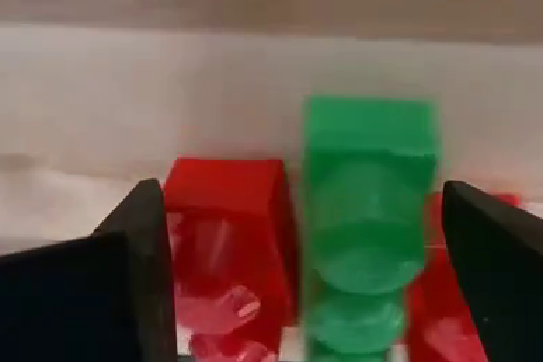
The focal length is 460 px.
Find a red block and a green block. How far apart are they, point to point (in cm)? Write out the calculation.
Red block: at (229, 206), depth ~ 10.2 cm
Green block: at (372, 141), depth ~ 9.7 cm
Gap across the image ~ 3.5 cm
Depth gap = 10.2 - 9.7 = 0.5 cm
Total distance = sqrt(gap across the image**2 + depth gap**2) = sqrt(3.5**2 + 0.5**2) = 3.5 cm
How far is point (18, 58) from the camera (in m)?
0.11
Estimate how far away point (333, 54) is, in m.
0.10
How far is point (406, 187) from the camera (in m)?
0.10
